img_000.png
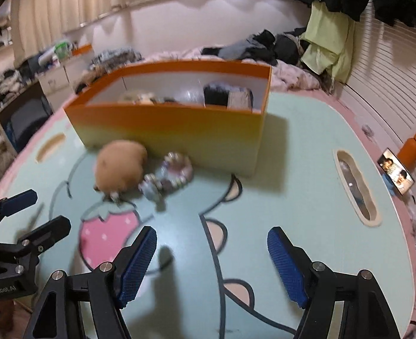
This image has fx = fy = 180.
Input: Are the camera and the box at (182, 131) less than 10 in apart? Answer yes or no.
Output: yes
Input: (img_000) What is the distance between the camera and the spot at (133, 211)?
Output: Maybe 5.8 in.
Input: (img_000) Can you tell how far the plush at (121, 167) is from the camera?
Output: 5.8 in, roughly.
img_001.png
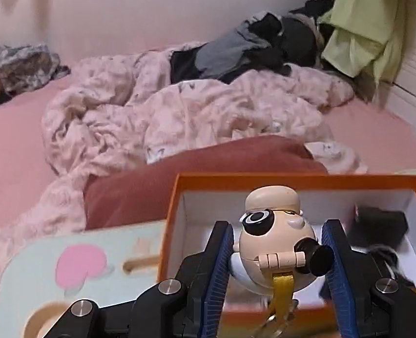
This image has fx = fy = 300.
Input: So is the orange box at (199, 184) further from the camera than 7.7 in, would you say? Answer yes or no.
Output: yes
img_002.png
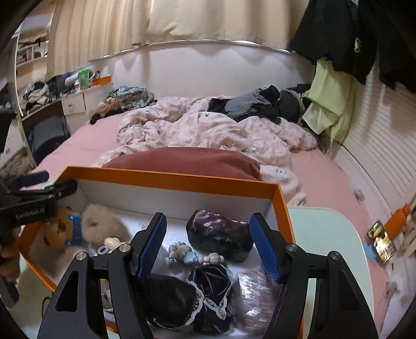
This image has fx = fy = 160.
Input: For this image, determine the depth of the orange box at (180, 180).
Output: 5.5 in or so.
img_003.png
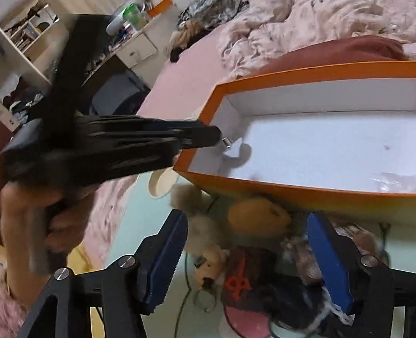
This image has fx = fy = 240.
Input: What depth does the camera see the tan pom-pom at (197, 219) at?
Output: It's about 9.7 in away.
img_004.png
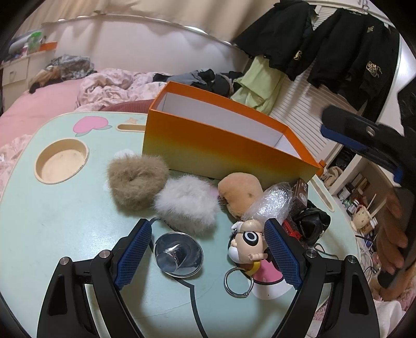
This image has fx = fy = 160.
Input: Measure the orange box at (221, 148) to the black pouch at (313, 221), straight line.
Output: I'd say 5.0 in.
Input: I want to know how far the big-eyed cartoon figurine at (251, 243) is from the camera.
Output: Roughly 4.4 in from the viewpoint.
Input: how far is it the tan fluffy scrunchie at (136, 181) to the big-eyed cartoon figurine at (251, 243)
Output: Best guess: 4.0 in.
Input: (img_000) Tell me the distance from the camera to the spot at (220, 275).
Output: The depth is 4.3 in.
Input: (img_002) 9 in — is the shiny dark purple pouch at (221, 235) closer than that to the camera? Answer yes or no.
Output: yes
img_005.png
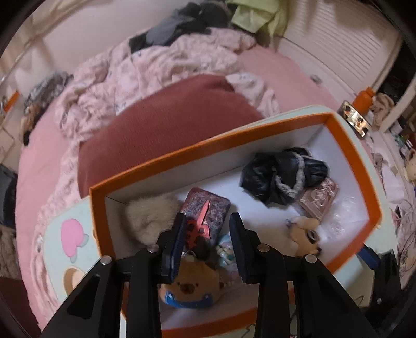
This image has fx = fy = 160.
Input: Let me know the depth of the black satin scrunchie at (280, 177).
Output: It's 4.8 in away.
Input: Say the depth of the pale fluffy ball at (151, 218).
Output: 4.7 in, roughly.
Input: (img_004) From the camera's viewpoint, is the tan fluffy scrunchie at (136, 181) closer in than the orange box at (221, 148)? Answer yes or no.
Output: yes
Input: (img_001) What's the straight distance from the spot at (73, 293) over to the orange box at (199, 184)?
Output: About 6.3 in apart.
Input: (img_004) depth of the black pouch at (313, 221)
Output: I'd say 5.6 in.
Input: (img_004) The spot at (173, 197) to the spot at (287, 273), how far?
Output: 3.8 in
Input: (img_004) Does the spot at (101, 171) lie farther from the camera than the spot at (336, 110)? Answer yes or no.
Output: yes
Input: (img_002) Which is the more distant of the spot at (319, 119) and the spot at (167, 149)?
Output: The spot at (319, 119) is further.
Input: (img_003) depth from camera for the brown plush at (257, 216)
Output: Estimated at 6.8 in.
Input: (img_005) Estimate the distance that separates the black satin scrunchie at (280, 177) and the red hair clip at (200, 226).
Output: Just about 3.0 in.
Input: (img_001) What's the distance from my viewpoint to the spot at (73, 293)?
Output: 9.6 in, roughly.
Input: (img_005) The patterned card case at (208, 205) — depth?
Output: 5.0 in or so.
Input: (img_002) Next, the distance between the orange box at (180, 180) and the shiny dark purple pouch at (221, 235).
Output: Just about 2.3 in.
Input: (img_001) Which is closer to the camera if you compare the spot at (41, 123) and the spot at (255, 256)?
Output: The nearer one is the spot at (255, 256).
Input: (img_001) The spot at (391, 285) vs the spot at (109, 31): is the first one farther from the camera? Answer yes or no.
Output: no
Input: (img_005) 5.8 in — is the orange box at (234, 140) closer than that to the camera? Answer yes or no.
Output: yes
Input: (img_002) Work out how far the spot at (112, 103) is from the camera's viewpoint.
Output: It's roughly 43.3 in from the lens.
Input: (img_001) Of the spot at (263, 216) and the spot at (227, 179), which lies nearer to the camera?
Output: It looks like the spot at (263, 216) is nearer.
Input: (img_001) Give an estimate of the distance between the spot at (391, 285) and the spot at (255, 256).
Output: 1.8 in
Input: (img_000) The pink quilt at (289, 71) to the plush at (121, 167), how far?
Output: roughly 37.7 in
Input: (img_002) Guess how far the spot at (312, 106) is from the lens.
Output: Close to 29.9 in.
